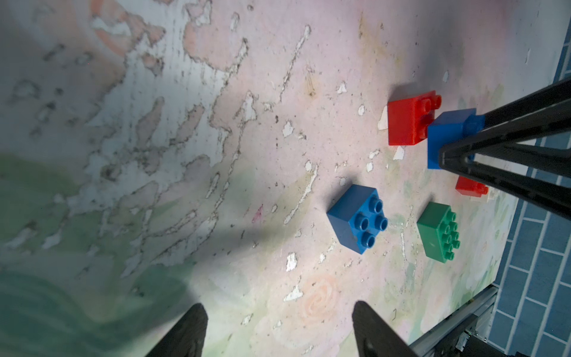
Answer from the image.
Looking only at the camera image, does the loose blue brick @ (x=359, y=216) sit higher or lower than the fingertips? In the camera image, the loose blue brick @ (x=359, y=216) appears higher than the fingertips.
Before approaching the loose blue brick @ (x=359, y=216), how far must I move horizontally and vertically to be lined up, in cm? You'd go 5.0 cm to the right and 1.8 cm up.
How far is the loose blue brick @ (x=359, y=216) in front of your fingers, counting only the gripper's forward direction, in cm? Roughly 4.3 cm.
